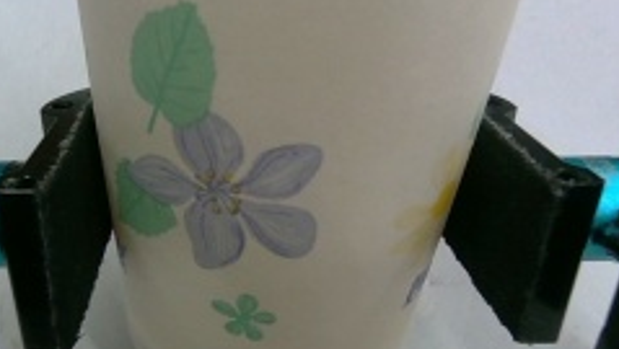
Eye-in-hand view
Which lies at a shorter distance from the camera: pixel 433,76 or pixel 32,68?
Pixel 433,76
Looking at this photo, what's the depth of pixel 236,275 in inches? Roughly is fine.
3 in
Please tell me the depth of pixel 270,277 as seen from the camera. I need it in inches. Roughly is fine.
3 in
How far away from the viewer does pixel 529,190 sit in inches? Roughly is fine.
3 in
